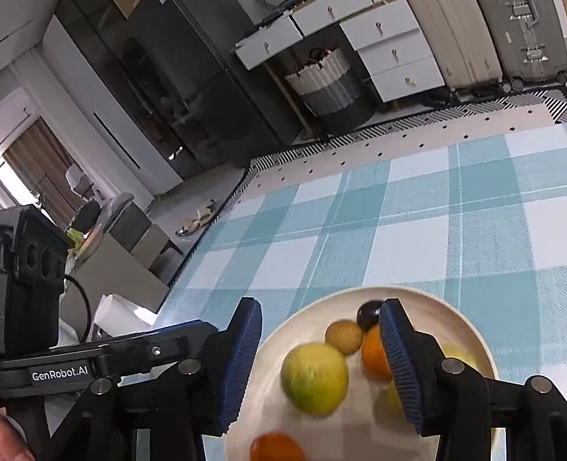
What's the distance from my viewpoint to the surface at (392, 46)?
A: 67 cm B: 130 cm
B

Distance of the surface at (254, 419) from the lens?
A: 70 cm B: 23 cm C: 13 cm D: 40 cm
B

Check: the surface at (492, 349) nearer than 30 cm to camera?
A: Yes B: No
A

